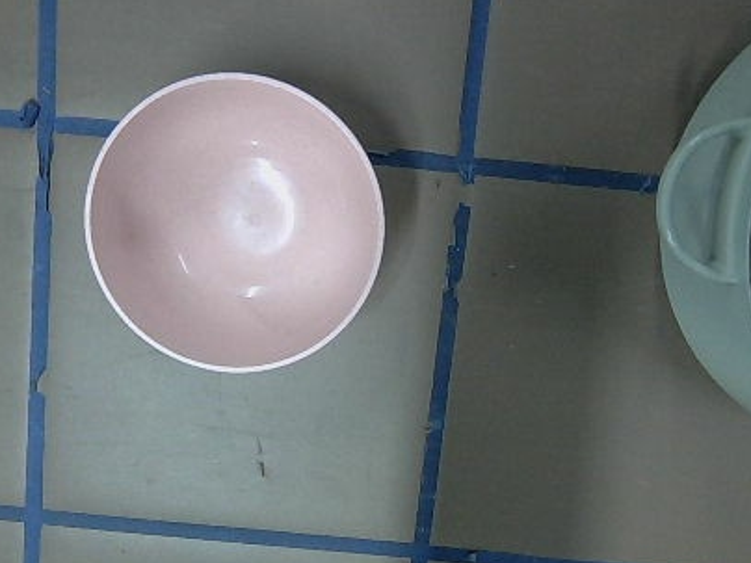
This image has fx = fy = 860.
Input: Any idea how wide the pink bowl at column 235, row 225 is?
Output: 5.9 inches
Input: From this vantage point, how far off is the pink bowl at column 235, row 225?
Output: 19.3 inches
